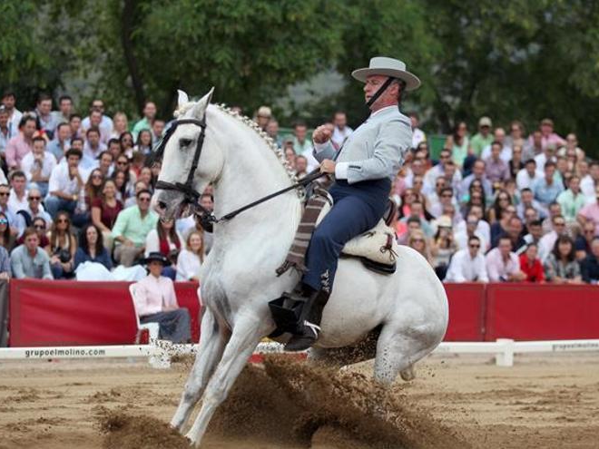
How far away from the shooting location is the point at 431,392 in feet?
49.6

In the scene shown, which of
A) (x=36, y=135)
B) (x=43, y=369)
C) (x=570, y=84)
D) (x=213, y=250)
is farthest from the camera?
(x=570, y=84)

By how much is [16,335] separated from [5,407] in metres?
3.74

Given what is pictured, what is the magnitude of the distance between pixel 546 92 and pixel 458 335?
16.3 m

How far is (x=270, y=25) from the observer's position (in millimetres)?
25356

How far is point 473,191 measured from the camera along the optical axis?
21.7m

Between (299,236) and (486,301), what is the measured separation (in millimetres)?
9676

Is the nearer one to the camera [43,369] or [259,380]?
[259,380]

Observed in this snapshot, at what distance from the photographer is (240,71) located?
2549cm

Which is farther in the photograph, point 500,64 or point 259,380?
point 500,64

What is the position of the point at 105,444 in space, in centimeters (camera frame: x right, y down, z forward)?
(-143, 163, 971)

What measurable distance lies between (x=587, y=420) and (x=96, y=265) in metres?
7.17

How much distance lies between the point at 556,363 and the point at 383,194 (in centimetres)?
973

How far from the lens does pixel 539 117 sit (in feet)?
113

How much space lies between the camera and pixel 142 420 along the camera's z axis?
9.69 metres

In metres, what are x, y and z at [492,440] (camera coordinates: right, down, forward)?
(1.69, 1.90, 11.55)

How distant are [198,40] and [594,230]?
8420 mm

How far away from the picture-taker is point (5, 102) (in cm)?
1981

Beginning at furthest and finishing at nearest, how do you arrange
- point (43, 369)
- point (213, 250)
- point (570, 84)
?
point (570, 84) → point (43, 369) → point (213, 250)

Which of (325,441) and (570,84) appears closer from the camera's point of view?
(325,441)

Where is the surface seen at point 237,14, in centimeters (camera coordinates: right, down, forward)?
(-117, -393, 2460)

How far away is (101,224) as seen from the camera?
1860 cm

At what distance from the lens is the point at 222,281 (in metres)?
9.73
